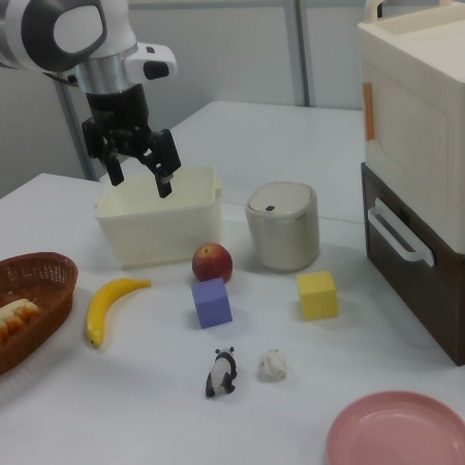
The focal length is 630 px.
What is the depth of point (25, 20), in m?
0.662
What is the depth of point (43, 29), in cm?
66.9
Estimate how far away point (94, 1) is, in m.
0.712
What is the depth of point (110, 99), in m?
0.815
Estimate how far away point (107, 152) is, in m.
0.899
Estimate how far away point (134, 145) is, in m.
0.868
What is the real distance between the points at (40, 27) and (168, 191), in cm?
29.7
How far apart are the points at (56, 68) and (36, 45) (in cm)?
3.8
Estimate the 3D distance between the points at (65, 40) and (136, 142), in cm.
19.7
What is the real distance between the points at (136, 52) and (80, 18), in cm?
11.3
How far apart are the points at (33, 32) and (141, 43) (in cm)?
18.8
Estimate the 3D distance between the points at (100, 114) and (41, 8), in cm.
18.0
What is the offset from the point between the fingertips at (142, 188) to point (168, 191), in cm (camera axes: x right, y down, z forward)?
4.6, 0.8, -3.3
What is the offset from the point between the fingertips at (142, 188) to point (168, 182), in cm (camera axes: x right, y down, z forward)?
4.7, -0.5, -3.8
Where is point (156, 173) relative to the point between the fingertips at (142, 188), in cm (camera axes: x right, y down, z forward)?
3.3, -1.6, -5.7
